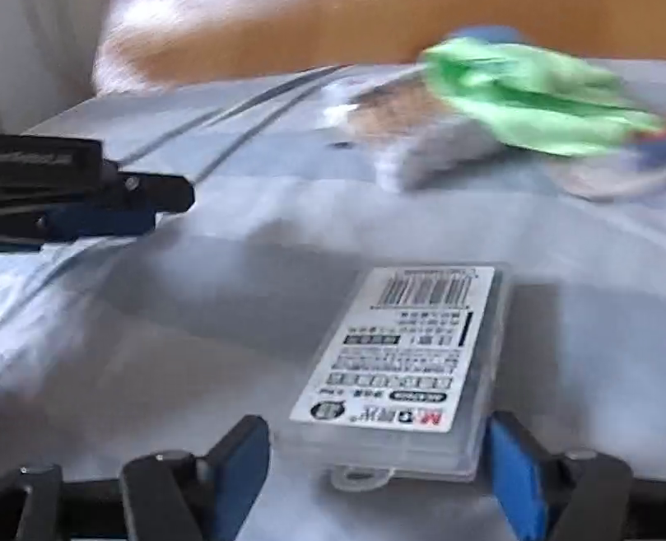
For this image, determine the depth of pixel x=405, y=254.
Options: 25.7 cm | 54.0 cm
25.7 cm
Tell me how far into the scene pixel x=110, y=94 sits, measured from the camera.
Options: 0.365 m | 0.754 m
0.754 m
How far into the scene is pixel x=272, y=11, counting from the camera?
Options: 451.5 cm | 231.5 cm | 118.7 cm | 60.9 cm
60.9 cm
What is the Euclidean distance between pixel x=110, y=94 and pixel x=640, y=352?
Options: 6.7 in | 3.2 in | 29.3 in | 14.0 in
29.3 in
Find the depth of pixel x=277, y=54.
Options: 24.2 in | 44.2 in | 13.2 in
24.2 in
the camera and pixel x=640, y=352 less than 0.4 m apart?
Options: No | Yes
Yes
